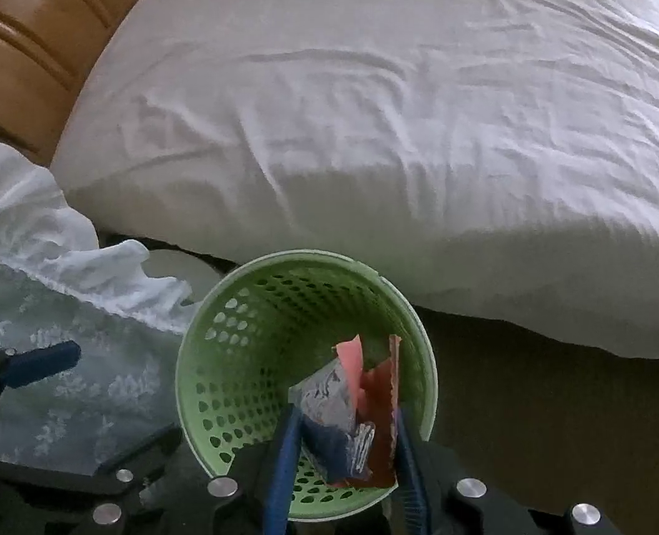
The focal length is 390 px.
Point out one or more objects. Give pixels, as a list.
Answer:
- wooden headboard [1,34]

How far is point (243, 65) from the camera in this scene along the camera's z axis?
519 mm

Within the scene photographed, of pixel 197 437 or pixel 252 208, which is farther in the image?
pixel 252 208

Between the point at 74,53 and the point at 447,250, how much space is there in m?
0.835

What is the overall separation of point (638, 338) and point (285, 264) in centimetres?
51.2

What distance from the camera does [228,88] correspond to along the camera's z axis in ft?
1.673

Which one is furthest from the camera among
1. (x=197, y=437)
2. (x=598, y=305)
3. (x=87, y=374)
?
(x=598, y=305)

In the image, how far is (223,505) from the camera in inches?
2.57

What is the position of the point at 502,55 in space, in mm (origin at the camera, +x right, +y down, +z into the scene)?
(232, -303, 437)

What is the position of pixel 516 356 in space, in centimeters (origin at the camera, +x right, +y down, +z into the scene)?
(37.6, 17.0, 69.4)

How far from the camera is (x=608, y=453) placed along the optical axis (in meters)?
0.586

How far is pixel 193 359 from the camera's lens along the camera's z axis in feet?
1.289

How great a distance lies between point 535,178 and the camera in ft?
1.213

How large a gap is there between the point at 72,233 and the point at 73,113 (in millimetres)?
529

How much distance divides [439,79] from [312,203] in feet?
0.770

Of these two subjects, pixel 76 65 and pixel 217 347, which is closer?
pixel 217 347

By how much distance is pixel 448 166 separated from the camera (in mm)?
396

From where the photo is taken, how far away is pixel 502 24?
0.454 m
